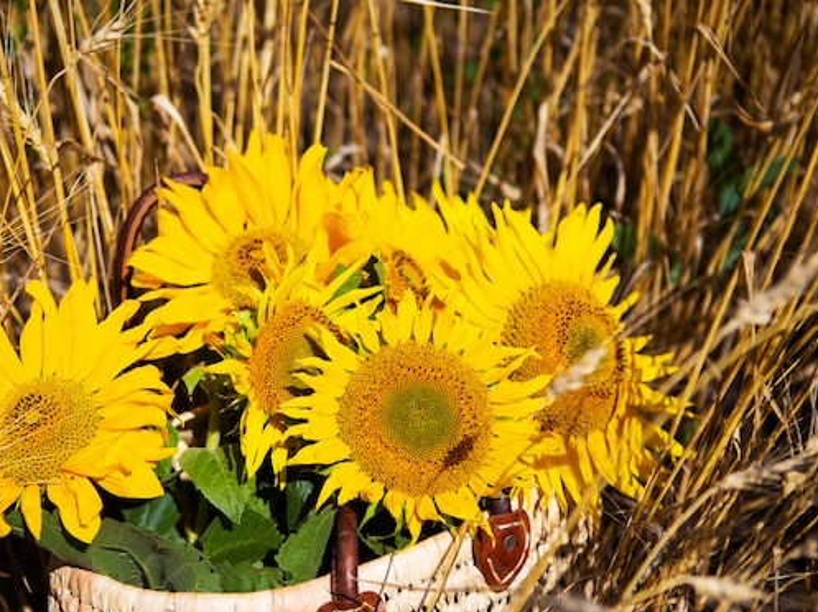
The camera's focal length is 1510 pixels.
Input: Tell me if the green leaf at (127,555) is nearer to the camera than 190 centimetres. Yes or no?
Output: Yes
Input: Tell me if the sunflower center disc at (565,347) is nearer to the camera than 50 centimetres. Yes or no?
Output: No
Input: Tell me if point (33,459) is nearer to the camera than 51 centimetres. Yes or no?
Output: No
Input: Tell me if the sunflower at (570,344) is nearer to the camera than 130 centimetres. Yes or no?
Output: Yes
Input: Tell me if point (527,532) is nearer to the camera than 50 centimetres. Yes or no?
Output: No
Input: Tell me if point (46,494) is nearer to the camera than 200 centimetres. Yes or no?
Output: Yes
